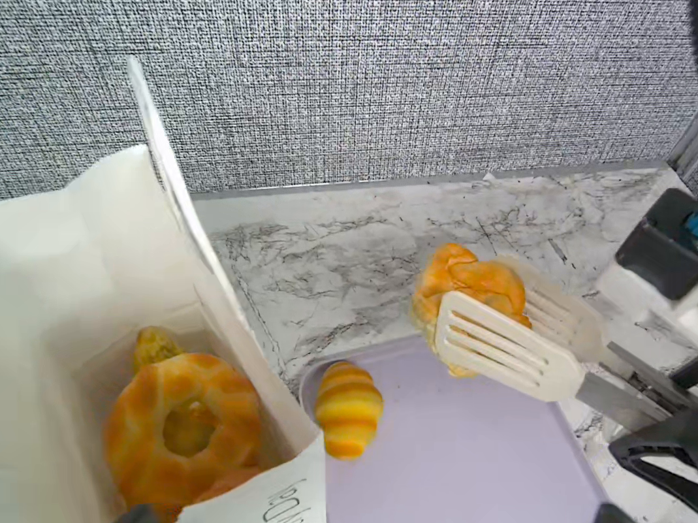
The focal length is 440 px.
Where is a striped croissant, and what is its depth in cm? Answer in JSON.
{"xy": [347, 410], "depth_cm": 41.6}
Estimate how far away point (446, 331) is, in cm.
27.5
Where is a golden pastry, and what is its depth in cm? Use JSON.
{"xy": [468, 284], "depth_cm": 29.0}
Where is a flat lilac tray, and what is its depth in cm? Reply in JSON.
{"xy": [458, 522], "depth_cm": 40.6}
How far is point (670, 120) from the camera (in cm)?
74.1
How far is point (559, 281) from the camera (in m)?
0.591
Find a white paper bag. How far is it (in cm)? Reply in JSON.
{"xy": [50, 284], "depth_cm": 28.3}
